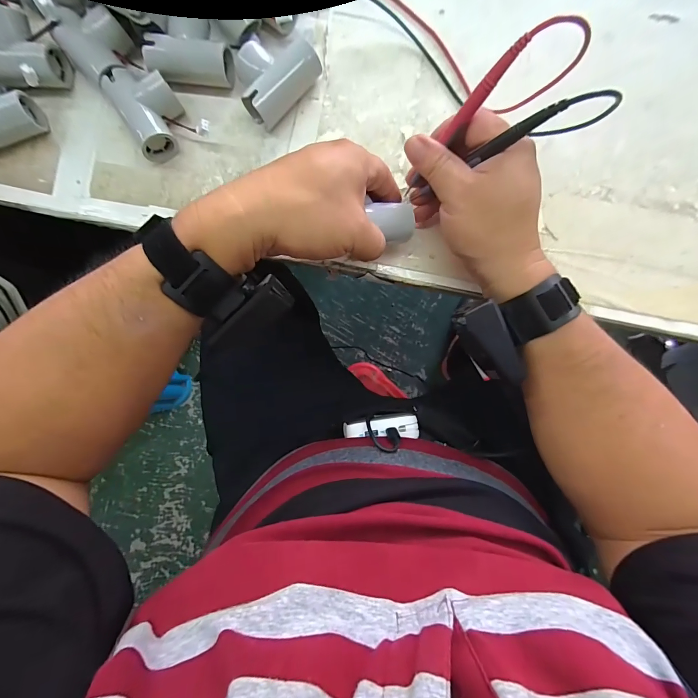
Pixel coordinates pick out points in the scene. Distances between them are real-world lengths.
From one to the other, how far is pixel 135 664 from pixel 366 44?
483 millimetres

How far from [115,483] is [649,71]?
1.46m

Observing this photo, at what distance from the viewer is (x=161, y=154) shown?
0.33 m

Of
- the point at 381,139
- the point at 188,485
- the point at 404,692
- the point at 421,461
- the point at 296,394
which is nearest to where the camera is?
the point at 404,692

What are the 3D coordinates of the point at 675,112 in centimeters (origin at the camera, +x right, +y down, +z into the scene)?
(30.4, -22.1, 31.9)

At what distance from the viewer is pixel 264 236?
8.43 inches

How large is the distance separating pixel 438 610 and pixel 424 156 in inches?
11.63

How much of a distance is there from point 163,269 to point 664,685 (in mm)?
336

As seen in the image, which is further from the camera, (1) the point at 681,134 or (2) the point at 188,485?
(2) the point at 188,485

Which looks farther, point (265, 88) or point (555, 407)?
point (265, 88)

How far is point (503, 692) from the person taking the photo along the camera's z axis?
0.14 meters

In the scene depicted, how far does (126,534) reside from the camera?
106.8 cm

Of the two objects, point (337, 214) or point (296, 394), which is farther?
point (296, 394)

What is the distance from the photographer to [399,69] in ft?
1.08

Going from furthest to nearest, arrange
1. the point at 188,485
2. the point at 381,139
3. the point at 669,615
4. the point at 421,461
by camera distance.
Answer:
the point at 188,485 > the point at 381,139 > the point at 421,461 > the point at 669,615

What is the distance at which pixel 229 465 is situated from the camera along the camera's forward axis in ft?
1.42

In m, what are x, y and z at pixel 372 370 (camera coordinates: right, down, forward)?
(0.068, 0.064, 1.001)

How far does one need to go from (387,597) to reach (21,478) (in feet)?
0.70

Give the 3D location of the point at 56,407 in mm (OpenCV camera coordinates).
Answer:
(-159, 32, 186)

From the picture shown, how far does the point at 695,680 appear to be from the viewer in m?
0.17

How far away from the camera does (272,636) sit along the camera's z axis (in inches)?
6.42

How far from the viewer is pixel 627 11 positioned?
0.33 m

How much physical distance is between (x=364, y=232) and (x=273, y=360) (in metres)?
0.30
